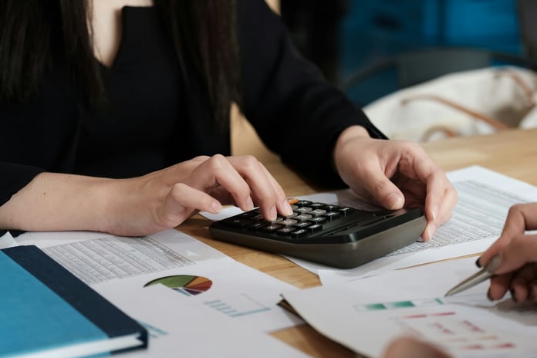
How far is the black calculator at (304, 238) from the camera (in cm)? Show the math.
Opposite edges: (210, 225), (417, 240)
Physical span ≈ 21.8 cm
Apparent span = √((417 - 210)² + (240 - 225)²) = 208 px
Focal length ≈ 780 px
Distance = focal length × physical span / apparent span = 780 × 21.8 / 208 = 81.8 cm
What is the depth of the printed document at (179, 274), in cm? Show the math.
Opposite edges: (14, 238), (292, 287)
Physical span ≈ 27.7 cm
Apparent span = √((292 - 14)² + (287 - 238)²) = 282 px
Distance = focal length × physical span / apparent span = 780 × 27.7 / 282 = 76.6 cm
